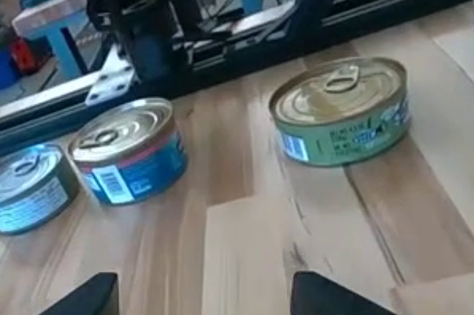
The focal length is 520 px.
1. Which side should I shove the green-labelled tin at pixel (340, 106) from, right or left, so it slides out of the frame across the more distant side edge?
right
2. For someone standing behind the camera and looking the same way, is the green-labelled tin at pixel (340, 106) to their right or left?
right
